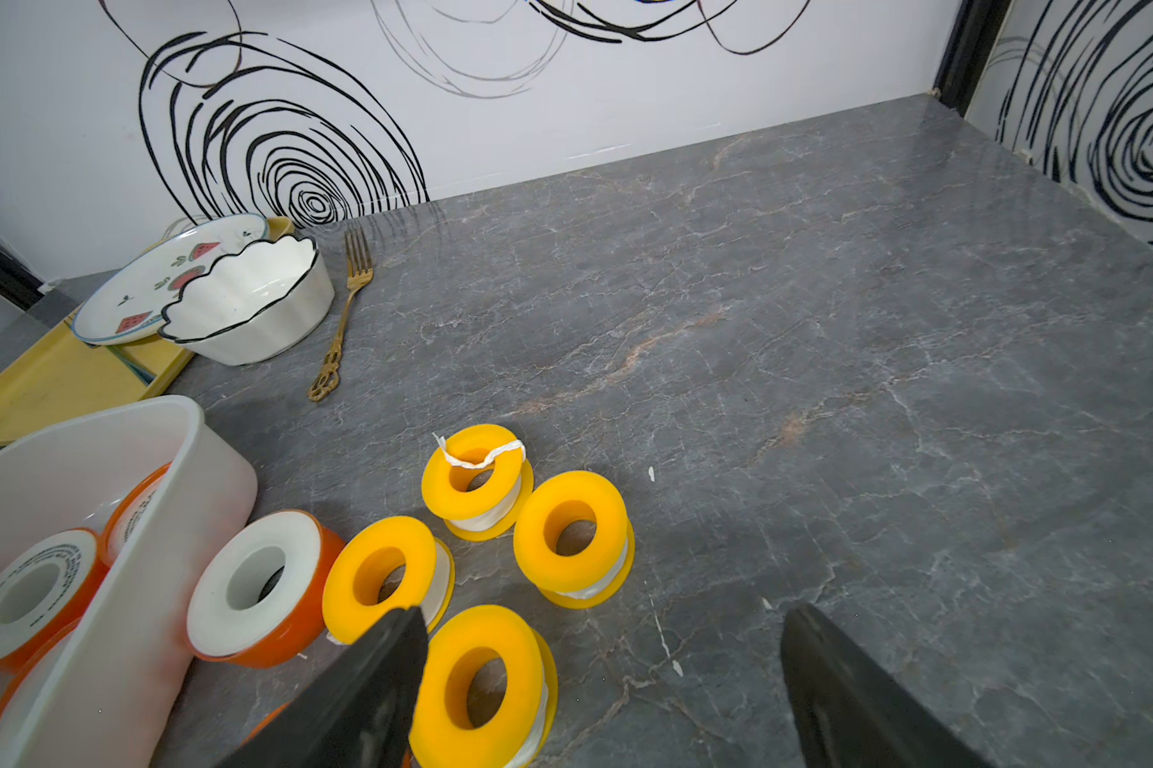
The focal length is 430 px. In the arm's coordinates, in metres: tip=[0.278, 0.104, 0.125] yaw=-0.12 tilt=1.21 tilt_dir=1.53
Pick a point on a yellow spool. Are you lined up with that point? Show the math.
Yellow spool: pixel (482, 686)
Going straight down, the gripper lands at: (667, 709)
Gap right in the picture ≈ -0.083 m
Gap up in the picture ≈ 0.009 m
Picture right, in the arm's axes = (cos(yaw), sin(yaw)) = (cos(-0.12), sin(-0.12)) = (0.993, -0.120)
Picture up, in the arm's axes = (-sin(yaw), cos(yaw)) = (0.120, 0.993)
Move = gap right · picture right + gap up · picture up = -0.083 · (0.993, -0.120) + 0.009 · (0.120, 0.993) = (-0.081, 0.019) m
New position = tip + move = (0.278, 0.104) + (-0.081, 0.019) = (0.197, 0.123) m
Length of the move = √((-0.081)² + 0.019²) = 0.083 m
Lined up (within 0.02 m)? 0.083 ≥ 0.02, so no
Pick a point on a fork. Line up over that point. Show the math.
Fork: pixel (341, 318)
Going straight down, the gripper lands at: (667, 709)
Gap right in the picture ≈ -0.271 m
Gap up in the picture ≈ 0.280 m
Picture right, in the arm's axes = (cos(yaw), sin(yaw)) = (cos(-0.12), sin(-0.12)) = (0.993, -0.120)
Picture up, in the arm's axes = (-sin(yaw), cos(yaw)) = (0.120, 0.993)
Move = gap right · picture right + gap up · picture up = -0.271 · (0.993, -0.120) + 0.280 · (0.120, 0.993) = (-0.236, 0.311) m
New position = tip + move = (0.278, 0.104) + (-0.236, 0.311) = (0.042, 0.415) m
Length of the move = √((-0.236)² + 0.311²) = 0.390 m
Lined up already (within 0.02 m)? 0.390 ≥ 0.02, so no
